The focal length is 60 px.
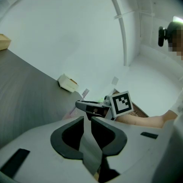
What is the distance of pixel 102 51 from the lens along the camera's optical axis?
2.367ft

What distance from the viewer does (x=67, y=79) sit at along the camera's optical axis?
521 millimetres

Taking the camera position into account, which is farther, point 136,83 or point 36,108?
point 136,83

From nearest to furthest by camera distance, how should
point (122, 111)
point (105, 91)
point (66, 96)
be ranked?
point (122, 111)
point (66, 96)
point (105, 91)

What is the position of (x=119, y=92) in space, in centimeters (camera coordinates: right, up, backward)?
(76.1, -1.8, -147.5)

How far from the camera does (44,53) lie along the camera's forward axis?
0.342m

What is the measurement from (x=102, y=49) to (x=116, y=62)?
1.858ft

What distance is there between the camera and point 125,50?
981 millimetres

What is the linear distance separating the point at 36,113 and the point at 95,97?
4.453ft

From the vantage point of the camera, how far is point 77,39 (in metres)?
0.434

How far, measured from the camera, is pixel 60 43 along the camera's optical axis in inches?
14.58

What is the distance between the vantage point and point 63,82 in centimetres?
51.6

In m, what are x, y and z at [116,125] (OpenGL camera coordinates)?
(0.039, -0.050, -0.076)

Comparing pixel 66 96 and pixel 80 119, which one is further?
pixel 66 96

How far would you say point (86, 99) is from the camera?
1.043m

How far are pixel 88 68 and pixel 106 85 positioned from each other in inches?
32.94

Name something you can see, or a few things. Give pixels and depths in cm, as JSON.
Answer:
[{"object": "cup", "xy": [68, 115], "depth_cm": 20.4}]

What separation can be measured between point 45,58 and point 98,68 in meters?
0.736
